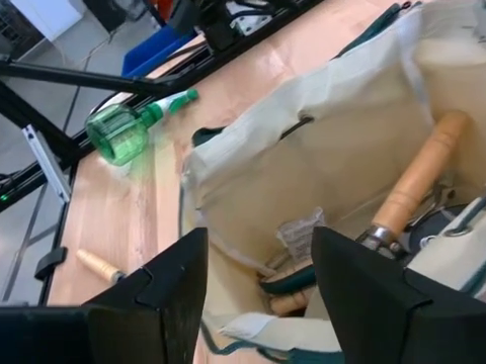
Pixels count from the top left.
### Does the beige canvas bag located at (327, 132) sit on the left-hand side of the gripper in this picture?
no

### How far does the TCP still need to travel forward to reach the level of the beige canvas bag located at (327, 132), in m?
about 0.115 m

